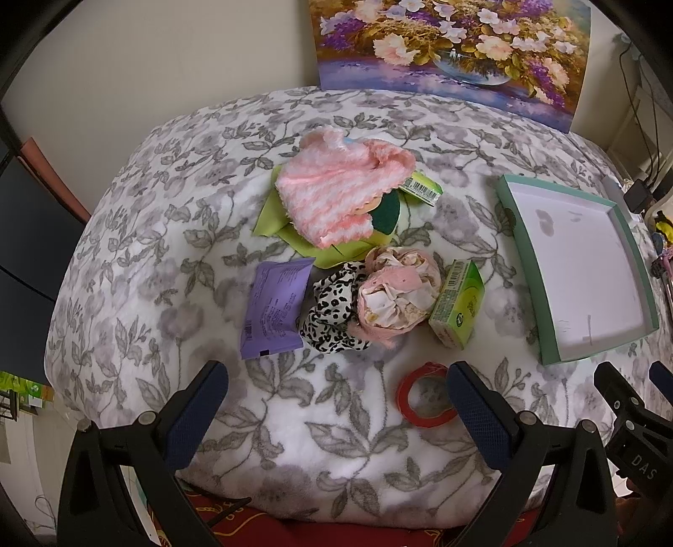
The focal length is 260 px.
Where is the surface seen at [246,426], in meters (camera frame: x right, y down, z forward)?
(-0.080, 0.123, 0.200)

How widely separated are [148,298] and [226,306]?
0.124 m

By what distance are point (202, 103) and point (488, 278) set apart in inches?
28.54

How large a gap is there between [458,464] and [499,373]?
0.297 feet

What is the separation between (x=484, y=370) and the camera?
0.199 meters

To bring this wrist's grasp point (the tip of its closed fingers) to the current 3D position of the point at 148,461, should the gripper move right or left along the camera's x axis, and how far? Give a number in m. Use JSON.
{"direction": "left", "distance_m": 0.049}

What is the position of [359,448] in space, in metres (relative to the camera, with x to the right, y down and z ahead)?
(0.020, 0.132, 0.184)

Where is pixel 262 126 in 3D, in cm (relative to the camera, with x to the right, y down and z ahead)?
(-12.9, -29.0, 38.0)

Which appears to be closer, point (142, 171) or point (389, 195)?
point (389, 195)

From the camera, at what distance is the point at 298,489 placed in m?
0.172

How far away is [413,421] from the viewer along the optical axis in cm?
17.8

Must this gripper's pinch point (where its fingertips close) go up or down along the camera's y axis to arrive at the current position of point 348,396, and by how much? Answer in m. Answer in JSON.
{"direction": "down", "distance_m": 0.056}

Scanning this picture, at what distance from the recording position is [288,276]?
229mm

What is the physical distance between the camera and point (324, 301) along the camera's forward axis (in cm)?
19.7

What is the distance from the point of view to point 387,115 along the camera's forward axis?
357 millimetres

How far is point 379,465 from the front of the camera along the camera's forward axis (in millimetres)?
176

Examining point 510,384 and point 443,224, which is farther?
point 443,224

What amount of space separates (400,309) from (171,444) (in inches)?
6.73

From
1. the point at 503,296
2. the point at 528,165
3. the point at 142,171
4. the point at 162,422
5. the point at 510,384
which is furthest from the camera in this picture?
the point at 142,171

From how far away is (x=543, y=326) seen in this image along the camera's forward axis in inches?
7.54

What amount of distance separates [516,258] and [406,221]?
0.446ft

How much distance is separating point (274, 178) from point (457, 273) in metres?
0.230

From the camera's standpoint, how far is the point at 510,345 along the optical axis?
8.01 inches

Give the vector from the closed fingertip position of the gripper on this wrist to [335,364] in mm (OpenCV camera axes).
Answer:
(1, 30, 86)

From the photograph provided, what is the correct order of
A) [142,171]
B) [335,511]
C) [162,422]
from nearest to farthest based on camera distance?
[162,422], [335,511], [142,171]

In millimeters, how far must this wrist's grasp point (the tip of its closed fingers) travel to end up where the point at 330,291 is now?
74
